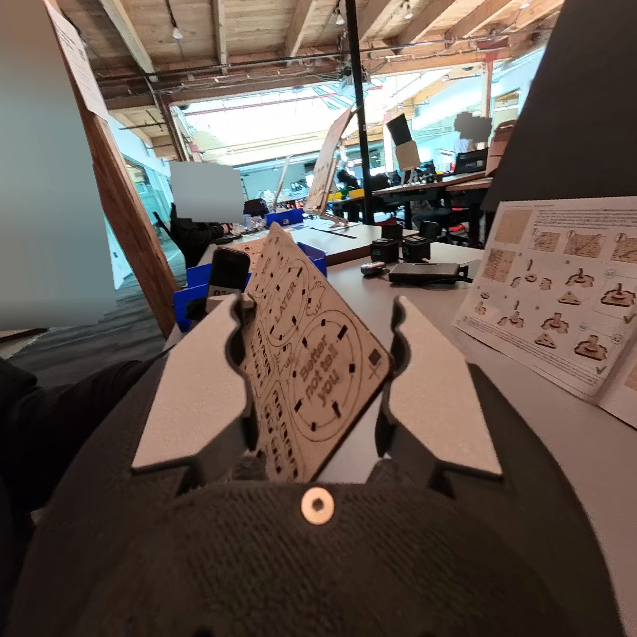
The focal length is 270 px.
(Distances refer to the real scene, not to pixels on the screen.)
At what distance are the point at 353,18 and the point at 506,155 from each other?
1.541 meters

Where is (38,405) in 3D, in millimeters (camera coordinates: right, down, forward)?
(-312, 97, 307)

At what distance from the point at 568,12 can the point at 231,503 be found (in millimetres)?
541

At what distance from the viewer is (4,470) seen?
11.05 inches

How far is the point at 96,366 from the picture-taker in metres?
2.188

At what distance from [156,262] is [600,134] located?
6.478 ft

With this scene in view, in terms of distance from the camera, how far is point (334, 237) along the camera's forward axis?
110.8 cm

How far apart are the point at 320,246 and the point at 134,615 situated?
987 mm

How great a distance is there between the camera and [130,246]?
167.6cm

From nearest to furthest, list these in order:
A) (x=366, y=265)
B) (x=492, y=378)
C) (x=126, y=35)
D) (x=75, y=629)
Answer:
(x=75, y=629) < (x=492, y=378) < (x=366, y=265) < (x=126, y=35)

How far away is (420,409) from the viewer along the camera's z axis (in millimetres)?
72

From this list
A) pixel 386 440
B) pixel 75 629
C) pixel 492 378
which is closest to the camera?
pixel 75 629

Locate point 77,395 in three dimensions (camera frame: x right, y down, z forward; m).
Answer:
(-0.266, 0.084, 0.304)

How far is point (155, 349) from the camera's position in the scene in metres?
2.274

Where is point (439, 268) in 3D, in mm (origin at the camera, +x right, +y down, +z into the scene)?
(240, -100, 539)

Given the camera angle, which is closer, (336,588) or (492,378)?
(336,588)

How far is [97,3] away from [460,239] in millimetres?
5146

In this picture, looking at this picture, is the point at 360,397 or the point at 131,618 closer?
the point at 131,618

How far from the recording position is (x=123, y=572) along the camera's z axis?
0.042m

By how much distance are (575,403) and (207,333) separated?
31.0cm

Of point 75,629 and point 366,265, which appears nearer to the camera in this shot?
point 75,629

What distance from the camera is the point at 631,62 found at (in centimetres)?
24.1

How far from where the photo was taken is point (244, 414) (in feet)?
0.233
